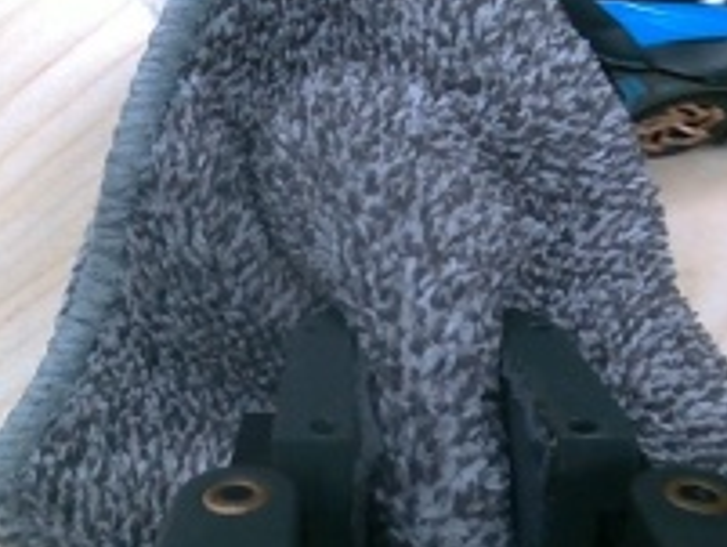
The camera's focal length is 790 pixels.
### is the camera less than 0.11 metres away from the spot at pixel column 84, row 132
no

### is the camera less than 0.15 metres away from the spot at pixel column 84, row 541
yes

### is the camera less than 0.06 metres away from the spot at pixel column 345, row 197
no

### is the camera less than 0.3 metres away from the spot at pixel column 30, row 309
yes

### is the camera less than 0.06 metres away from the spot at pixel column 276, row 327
no

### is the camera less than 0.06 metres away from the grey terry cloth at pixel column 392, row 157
no

